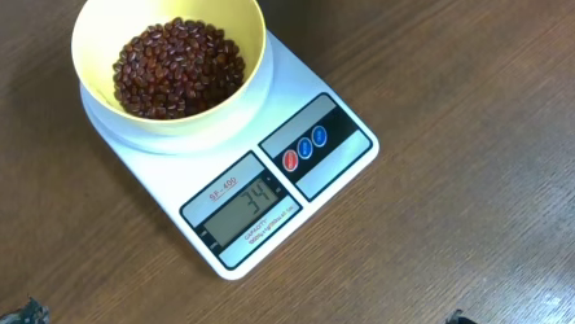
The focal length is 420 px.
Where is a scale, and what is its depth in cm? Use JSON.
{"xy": [250, 175], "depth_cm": 29.7}
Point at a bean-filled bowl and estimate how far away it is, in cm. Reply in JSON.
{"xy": [169, 31], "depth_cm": 30.2}
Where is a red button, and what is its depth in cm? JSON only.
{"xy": [290, 156], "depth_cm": 30.3}
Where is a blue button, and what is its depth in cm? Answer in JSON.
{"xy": [319, 132], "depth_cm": 30.9}
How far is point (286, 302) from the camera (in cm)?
29.0
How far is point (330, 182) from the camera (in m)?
0.301
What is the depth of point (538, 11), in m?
0.370
